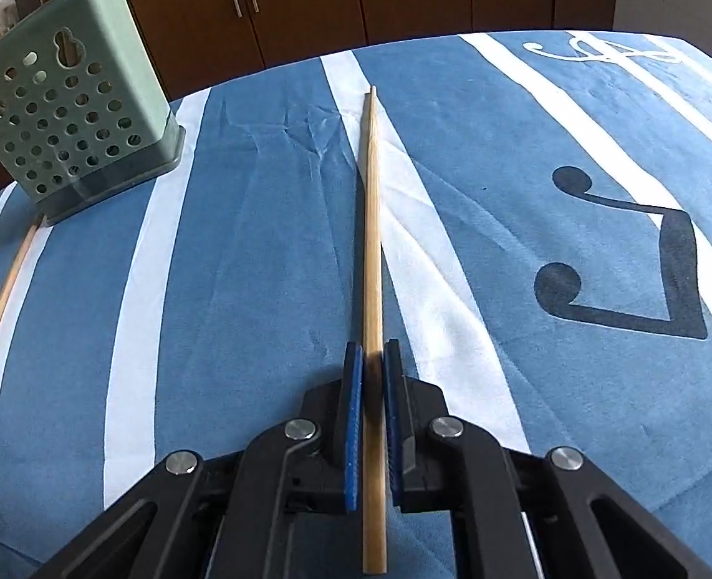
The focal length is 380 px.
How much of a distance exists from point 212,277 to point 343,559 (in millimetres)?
127

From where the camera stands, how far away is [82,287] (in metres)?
0.180

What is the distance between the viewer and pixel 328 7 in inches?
40.46

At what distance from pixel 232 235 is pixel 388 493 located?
0.439ft

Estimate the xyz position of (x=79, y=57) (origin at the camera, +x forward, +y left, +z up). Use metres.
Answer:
(0.144, 0.159, 0.124)

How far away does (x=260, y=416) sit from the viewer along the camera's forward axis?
0.417ft

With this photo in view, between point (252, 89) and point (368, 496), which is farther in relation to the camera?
point (252, 89)

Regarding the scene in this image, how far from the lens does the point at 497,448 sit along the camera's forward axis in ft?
0.237

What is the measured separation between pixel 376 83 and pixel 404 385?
0.227 m

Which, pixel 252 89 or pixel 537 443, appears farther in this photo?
pixel 252 89

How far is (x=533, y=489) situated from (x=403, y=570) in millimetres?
53

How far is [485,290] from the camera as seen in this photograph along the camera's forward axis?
14.0 cm

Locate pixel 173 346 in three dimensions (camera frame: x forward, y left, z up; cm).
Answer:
(14.9, 7.7, -2.5)

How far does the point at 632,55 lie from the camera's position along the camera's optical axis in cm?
25.1

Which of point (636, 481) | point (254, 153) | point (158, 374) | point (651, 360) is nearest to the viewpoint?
point (636, 481)

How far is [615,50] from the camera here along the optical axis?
258mm

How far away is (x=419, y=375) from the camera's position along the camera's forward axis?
0.126m

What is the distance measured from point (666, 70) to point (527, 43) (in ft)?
0.492

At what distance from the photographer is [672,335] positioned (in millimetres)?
112

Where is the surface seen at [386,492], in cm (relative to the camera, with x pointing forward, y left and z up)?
(10.7, -0.9, -6.3)

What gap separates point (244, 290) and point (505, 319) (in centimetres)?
10.6

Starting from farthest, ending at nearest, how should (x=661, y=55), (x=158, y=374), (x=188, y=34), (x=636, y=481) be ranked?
1. (x=188, y=34)
2. (x=661, y=55)
3. (x=158, y=374)
4. (x=636, y=481)
